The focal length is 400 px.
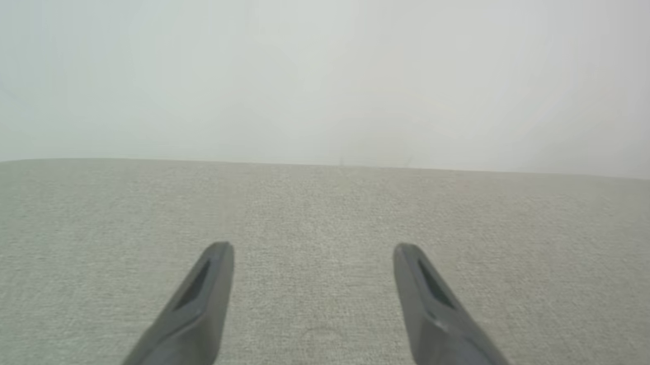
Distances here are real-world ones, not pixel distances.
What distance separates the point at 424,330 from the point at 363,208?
261mm

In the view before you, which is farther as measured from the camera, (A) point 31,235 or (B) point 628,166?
(B) point 628,166

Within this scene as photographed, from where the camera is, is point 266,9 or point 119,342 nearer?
point 119,342

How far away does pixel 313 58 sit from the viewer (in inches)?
22.48

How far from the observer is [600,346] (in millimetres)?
228

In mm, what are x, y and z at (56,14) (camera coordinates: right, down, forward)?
(-332, -209, 503)

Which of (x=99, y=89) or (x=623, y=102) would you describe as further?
(x=623, y=102)

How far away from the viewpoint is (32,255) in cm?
25.1

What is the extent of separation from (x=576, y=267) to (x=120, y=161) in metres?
0.414

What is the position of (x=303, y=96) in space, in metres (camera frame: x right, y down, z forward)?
(-0.031, -0.119, 0.589)

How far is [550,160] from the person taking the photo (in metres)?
0.687

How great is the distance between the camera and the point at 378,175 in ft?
1.396

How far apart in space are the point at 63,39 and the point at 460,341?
605 mm

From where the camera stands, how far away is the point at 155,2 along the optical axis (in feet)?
1.693

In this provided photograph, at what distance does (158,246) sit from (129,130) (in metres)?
0.362

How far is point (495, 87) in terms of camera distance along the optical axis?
624mm

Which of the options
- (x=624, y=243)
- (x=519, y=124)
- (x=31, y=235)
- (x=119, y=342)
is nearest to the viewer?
(x=119, y=342)

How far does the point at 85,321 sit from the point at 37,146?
0.468 m

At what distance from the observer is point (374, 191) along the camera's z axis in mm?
382

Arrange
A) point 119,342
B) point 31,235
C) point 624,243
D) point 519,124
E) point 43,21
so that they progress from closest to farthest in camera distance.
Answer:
1. point 119,342
2. point 31,235
3. point 624,243
4. point 43,21
5. point 519,124

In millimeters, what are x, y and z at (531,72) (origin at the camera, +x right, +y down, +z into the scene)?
(298, -157, 624)

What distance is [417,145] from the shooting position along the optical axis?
64.4 centimetres

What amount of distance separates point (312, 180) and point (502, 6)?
388 mm
